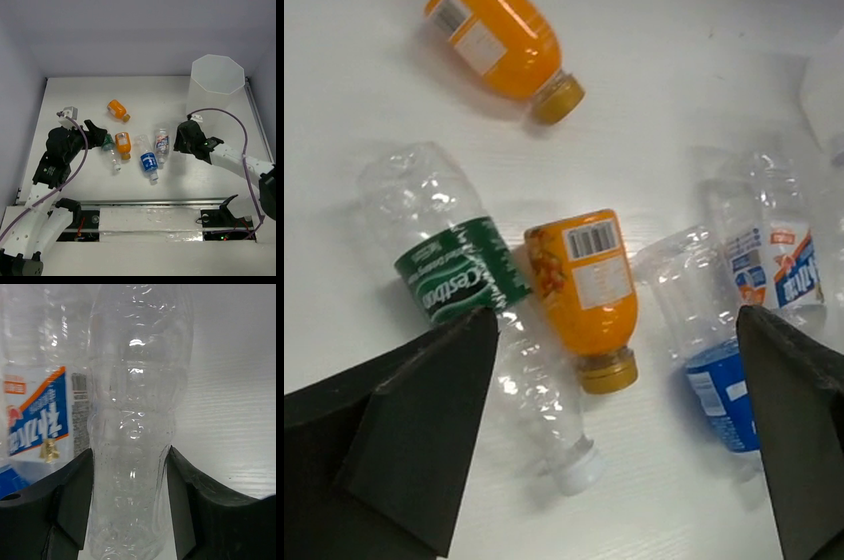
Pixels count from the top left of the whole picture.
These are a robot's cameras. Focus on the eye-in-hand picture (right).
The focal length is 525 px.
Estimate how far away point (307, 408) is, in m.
0.078
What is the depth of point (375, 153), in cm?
34.4
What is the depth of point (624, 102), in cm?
45.6
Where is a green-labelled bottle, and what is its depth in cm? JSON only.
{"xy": [450, 270], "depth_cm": 28.2}
